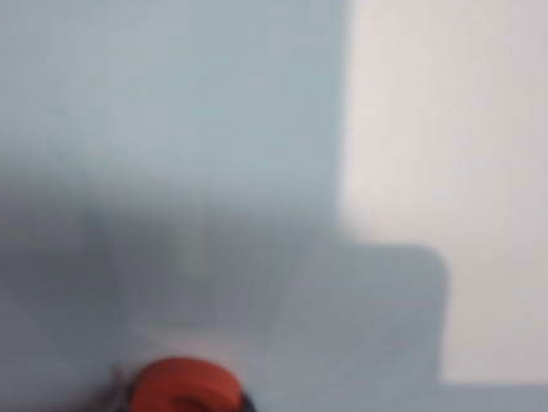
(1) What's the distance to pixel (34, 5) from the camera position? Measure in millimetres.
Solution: Roughly 73 mm from the viewpoint.
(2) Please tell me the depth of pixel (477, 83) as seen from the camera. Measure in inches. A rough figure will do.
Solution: 3 in from the camera.
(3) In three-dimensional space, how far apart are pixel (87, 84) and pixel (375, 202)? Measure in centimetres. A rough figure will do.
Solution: About 4 cm.
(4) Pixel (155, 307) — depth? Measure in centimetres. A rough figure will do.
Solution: 9 cm, roughly.
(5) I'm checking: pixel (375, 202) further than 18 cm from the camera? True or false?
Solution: False.
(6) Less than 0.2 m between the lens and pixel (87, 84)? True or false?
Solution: True.
